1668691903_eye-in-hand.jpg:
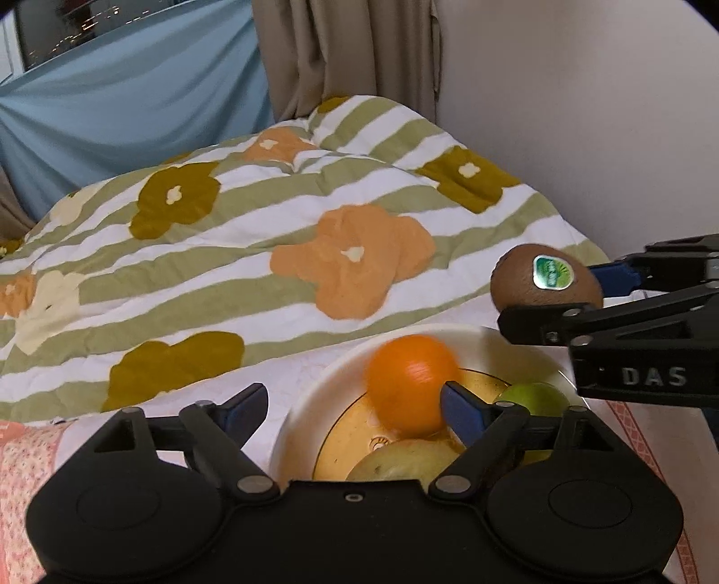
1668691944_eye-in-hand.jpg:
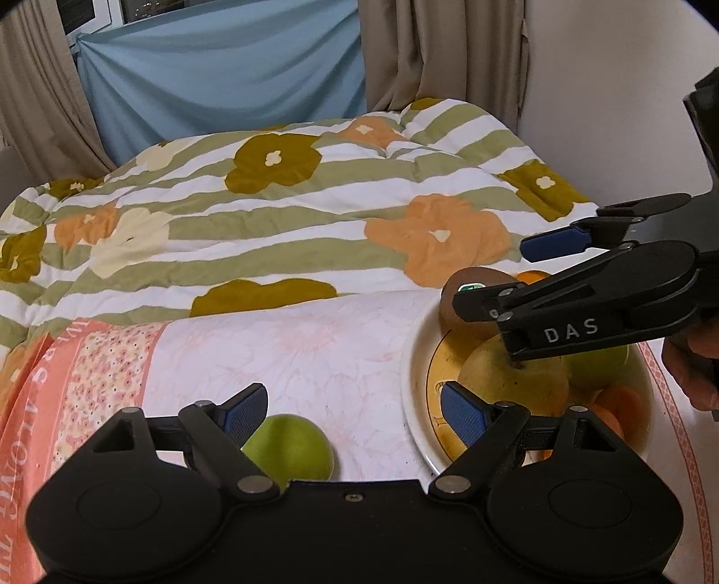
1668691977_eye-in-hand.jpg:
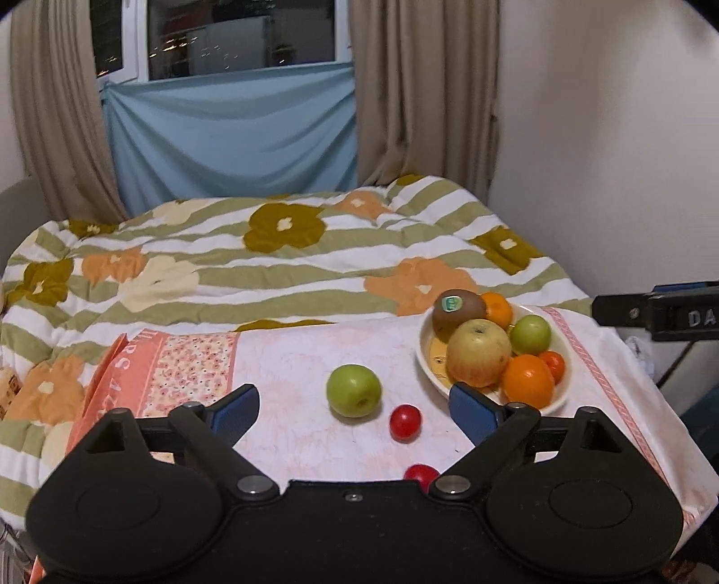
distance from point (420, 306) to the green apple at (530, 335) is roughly 41.5 cm
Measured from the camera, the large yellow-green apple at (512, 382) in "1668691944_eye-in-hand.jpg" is 16.1 cm away.
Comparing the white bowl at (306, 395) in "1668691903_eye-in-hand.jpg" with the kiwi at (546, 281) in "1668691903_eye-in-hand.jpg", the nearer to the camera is the kiwi.
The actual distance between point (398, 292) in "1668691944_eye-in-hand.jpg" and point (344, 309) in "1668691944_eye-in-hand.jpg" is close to 6.2 cm.
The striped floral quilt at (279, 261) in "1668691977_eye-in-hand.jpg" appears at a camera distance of 88.5 cm.
